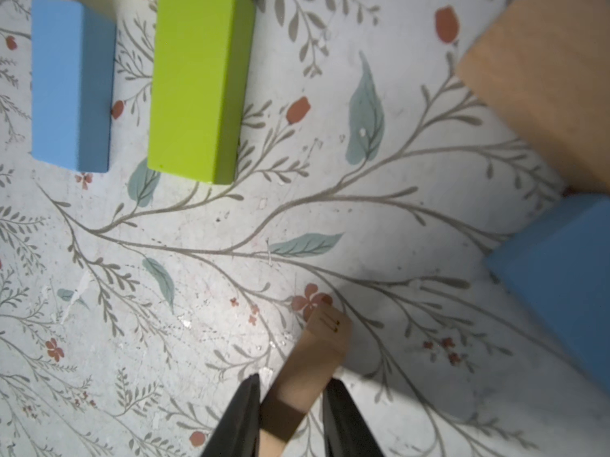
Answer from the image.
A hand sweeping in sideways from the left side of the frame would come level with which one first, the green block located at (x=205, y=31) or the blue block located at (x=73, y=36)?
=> the blue block
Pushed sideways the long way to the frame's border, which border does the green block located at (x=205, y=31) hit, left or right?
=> right
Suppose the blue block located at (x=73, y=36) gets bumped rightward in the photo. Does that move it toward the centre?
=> yes
